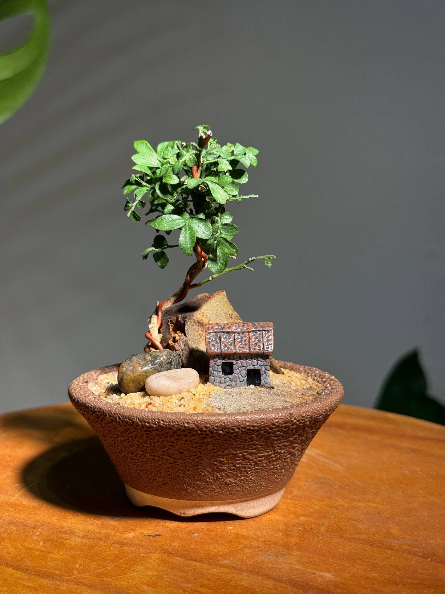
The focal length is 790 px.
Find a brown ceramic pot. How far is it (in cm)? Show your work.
Location: (206, 449)
Edge pixels: (106, 449), (308, 444)
Span in the image = √((308 - 106)² + (449 - 444)²) = 202 px
Actual span ≈ 10.5 cm
Distance = focal length · actual span / span in the image = 790 · 10.5 / 202 = 41.1 cm
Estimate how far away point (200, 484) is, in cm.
41.4
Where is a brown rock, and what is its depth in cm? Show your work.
Location: (194, 326)
Edge pixels: (178, 351), (220, 290)
Span in the image = √((220 - 178)² + (351 - 290)²) = 74 px
Actual span ≈ 4.4 cm
Distance = focal length · actual span / span in the image = 790 · 4.4 / 74 = 47.0 cm
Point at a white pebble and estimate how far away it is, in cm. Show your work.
Location: (172, 382)
Edge pixels: (145, 387), (199, 376)
Span in the image = √((199 - 145)² + (387 - 376)²) = 55 px
Actual span ≈ 2.9 cm
Distance = focal length · actual span / span in the image = 790 · 2.9 / 55 = 41.7 cm
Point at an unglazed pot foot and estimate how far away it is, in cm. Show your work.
Location: (208, 506)
Edge pixels: (130, 500), (275, 506)
Span in the image = √((275 - 130)² + (506 - 500)²) = 145 px
Actual span ≈ 7.8 cm
Distance = focal length · actual span / span in the image = 790 · 7.8 / 145 = 42.5 cm
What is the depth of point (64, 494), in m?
0.451
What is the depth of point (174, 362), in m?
0.455
